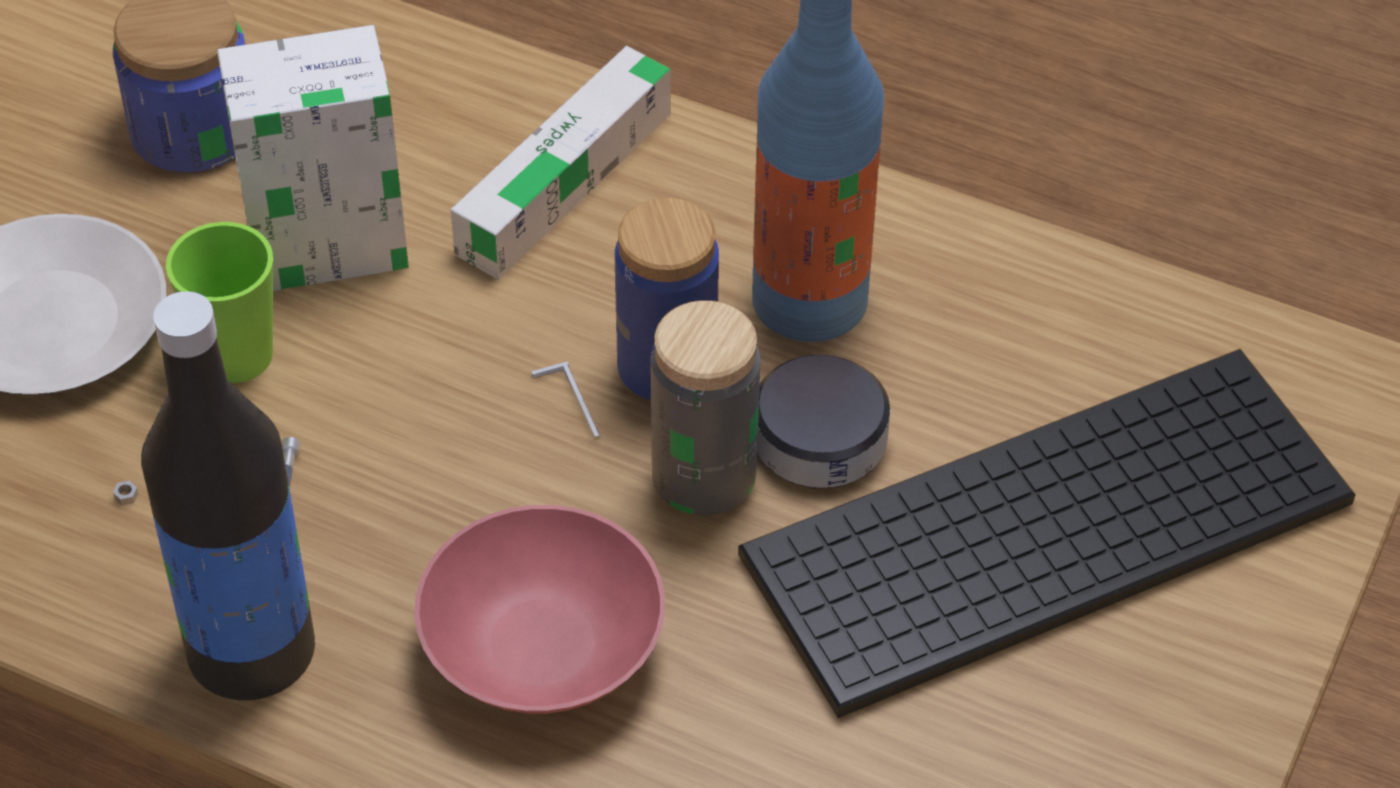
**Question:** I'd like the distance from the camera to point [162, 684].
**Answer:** 5.5 feet

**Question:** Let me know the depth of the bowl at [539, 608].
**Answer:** 5.6 feet

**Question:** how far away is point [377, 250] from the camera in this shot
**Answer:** 6.1 feet

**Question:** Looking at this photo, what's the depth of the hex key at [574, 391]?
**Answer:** 6.0 feet

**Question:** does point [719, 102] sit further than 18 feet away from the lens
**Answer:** No

